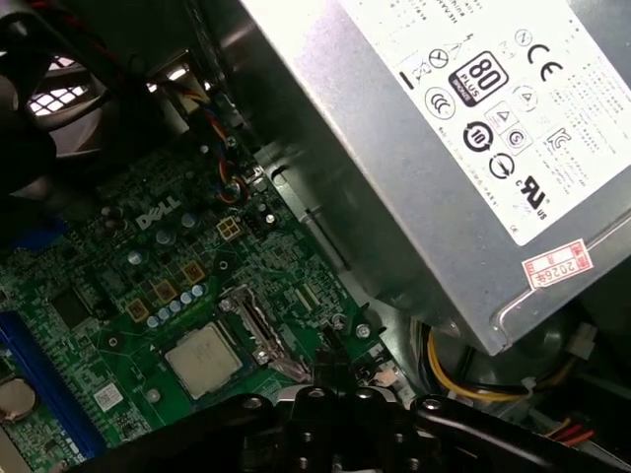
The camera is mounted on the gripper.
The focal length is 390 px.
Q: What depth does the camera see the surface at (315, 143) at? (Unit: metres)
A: 0.110 meters
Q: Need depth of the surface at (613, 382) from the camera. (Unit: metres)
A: 0.232 meters
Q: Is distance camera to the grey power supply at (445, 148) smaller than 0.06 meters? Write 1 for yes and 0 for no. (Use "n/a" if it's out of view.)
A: 0
